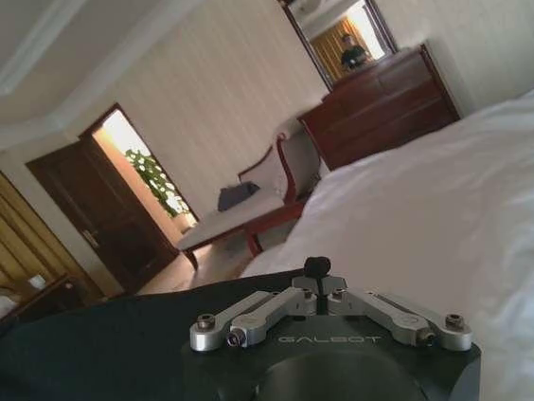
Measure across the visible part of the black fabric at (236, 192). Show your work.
Real span ~ 46.4 cm
Endpoints: (217, 202), (255, 184)
Span in pixels = sqrt((255 - 217)**2 + (202 - 184)**2) = 42 px
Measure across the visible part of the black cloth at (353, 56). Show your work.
Real span ~ 22.1 cm
Endpoints: (341, 61), (365, 53)
Span in pixels = sqrt((365 - 341)**2 + (61 - 53)**2) = 25 px
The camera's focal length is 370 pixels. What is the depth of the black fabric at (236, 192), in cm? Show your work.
Distance from the camera = focal length * real span / span in pixels = 370 * 46.4 / 42 = 408.8 cm
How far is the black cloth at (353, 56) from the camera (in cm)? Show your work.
Distance from the camera = focal length * real span / span in pixels = 370 * 22.1 / 25 = 327.1 cm
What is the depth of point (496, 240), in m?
0.657
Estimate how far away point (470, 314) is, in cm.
55.2
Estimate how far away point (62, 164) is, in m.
4.543
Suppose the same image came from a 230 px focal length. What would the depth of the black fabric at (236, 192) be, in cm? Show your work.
Distance from the camera = focal length * real span / span in pixels = 230 * 46.4 / 42 = 254.1 cm
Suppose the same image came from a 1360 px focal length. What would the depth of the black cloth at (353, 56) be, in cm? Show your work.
Distance from the camera = focal length * real span / span in pixels = 1360 * 22.1 / 25 = 1202.2 cm
